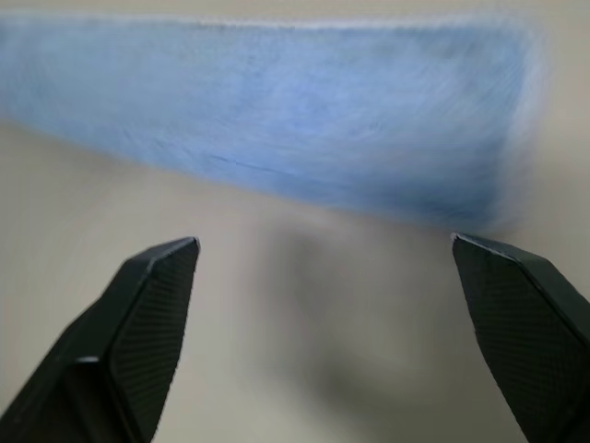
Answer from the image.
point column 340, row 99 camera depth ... 17.0 centimetres
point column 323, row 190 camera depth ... 15.2 centimetres
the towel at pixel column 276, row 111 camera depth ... 17.8 centimetres
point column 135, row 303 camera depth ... 6.4 centimetres
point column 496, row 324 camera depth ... 7.9 centimetres
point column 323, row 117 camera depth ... 16.8 centimetres
